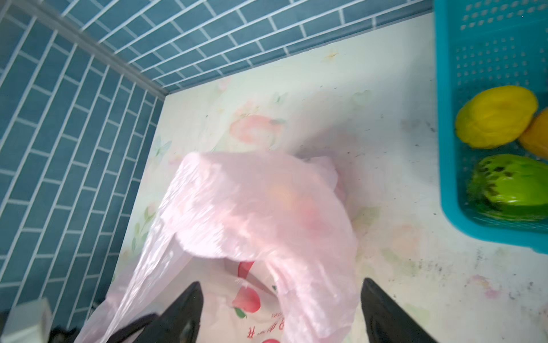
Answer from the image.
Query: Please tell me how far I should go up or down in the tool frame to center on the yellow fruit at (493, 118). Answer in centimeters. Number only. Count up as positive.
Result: 4.4
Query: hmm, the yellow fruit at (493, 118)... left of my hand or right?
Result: right
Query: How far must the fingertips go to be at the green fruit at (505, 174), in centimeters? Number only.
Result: 27.9
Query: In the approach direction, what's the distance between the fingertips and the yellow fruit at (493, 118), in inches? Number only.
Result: 6.9
